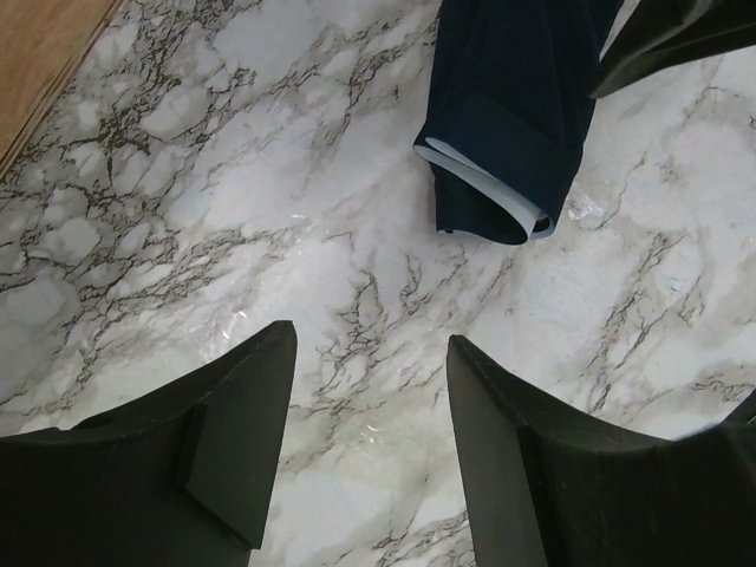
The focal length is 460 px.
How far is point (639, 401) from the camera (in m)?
0.287
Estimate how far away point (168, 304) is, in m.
0.267
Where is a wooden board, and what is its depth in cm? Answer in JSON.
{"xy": [49, 36], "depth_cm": 23.9}
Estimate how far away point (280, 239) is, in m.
0.266
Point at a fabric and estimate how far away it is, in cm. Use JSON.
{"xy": [515, 64], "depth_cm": 23.3}
